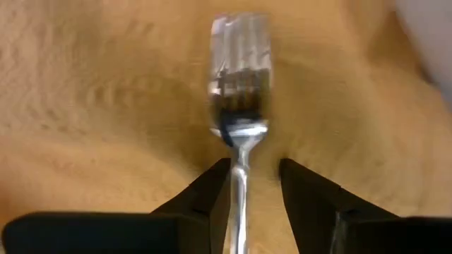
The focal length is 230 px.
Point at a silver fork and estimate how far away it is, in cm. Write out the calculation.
Pixel: (241, 71)
Opposite edges: (213, 132), (264, 134)
Span in pixels = sqrt((264 - 213)^2 + (134 - 132)^2) = 51 px
Actual span ≈ 2.2 cm
Distance = focal length * actual span / span in pixels = 230 * 2.2 / 51 = 9.9 cm
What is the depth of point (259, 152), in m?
0.103
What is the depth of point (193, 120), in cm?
9.6
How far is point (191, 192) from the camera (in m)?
0.069
